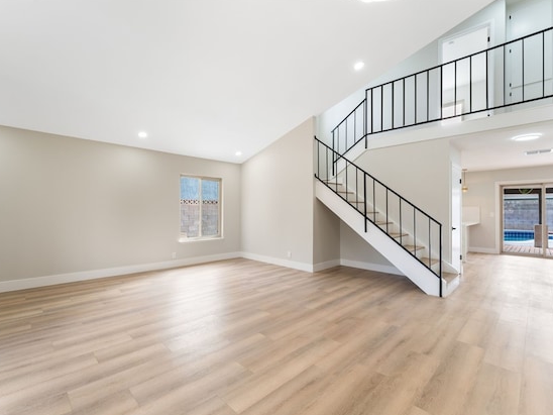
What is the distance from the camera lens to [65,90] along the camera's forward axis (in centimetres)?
333

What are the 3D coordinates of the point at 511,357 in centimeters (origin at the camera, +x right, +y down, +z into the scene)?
(207, 134, 239)

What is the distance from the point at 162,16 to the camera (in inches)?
106

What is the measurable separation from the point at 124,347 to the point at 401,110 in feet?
25.1

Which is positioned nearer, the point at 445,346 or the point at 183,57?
the point at 445,346

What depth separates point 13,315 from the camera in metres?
2.92

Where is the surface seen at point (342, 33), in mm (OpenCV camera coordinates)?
(863, -2320, 3458)

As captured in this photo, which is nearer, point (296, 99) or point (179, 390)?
point (179, 390)

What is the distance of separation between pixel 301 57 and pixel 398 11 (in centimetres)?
127

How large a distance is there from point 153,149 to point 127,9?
3231 mm

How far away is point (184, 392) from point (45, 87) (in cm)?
411

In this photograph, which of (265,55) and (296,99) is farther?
(296,99)

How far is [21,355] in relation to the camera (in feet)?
6.99

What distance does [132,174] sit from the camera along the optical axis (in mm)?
5127

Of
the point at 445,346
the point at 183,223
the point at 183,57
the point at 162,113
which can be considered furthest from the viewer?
the point at 183,223

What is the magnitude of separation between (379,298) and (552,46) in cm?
674

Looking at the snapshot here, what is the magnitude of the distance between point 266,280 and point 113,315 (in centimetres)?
251

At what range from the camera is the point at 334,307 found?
3.48 meters

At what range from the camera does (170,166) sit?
570cm

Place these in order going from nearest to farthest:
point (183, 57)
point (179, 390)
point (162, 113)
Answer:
1. point (179, 390)
2. point (183, 57)
3. point (162, 113)

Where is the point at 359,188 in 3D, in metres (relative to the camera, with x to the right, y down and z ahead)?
(1.88, -0.44, 5.96)

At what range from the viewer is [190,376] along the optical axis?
1.95 m

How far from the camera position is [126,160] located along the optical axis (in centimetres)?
504
